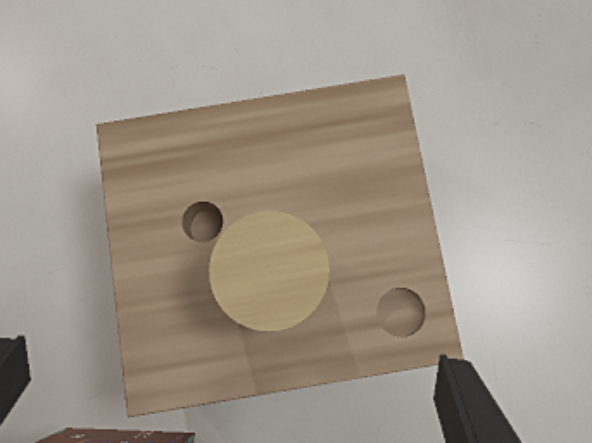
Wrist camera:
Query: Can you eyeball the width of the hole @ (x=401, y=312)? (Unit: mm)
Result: about 16 mm
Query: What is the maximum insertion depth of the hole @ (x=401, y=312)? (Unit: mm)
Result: about 5 mm
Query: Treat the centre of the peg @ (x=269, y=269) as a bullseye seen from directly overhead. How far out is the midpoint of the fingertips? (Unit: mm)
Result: about 21 mm
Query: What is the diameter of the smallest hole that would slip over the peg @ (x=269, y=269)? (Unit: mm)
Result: about 32 mm
